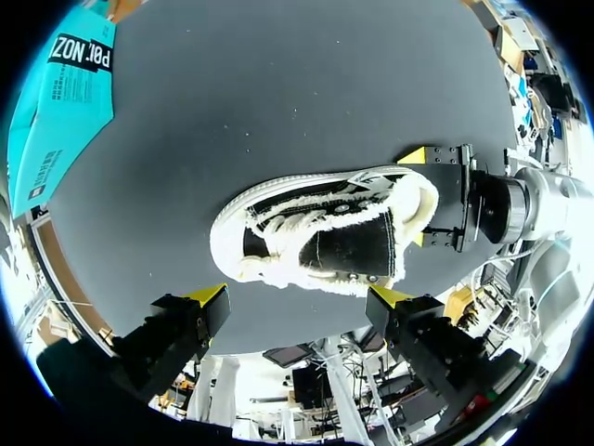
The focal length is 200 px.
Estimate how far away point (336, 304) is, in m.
0.285
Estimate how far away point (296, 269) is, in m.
0.151
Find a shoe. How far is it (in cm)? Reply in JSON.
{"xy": [330, 232], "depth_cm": 14.9}
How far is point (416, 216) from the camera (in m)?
0.209
